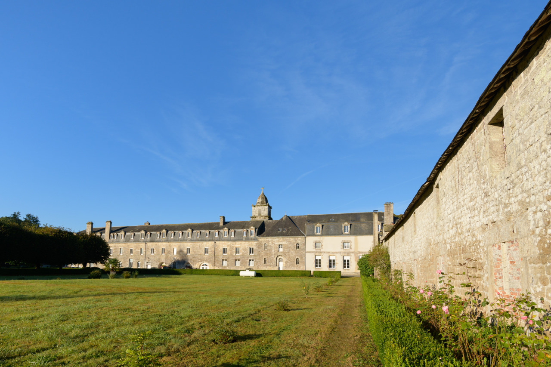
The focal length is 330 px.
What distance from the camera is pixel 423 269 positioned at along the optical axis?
11016mm

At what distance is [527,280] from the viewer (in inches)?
176

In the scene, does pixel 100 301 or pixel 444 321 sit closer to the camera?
pixel 444 321

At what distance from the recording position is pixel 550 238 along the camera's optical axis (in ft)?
12.8

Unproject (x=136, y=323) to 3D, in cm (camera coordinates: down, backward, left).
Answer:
(400, -949, 398)

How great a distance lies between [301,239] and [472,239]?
4033 cm

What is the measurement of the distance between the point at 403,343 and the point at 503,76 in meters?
4.16

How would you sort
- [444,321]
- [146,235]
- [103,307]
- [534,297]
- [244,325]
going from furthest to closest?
[146,235] > [103,307] > [244,325] > [444,321] > [534,297]

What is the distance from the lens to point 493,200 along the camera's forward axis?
17.9 ft

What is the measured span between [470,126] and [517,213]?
2.43 meters

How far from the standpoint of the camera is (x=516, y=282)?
16.0 ft

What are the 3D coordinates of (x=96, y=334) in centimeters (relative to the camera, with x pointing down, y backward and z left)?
(362, -796, 429)

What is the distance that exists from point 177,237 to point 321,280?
3017cm

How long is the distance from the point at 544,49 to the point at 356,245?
4077 centimetres

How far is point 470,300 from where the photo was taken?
6.44m

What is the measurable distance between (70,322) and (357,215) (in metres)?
40.1

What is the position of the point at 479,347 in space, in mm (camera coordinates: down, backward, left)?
(2240, -4523, -2777)

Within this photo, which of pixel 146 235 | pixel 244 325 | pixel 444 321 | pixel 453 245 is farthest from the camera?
pixel 146 235

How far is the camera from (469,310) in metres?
6.54

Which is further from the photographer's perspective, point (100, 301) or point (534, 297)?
point (100, 301)

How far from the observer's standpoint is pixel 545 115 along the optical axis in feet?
13.3

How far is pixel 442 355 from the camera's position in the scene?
4000 mm

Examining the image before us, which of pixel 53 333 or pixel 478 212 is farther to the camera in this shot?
pixel 53 333
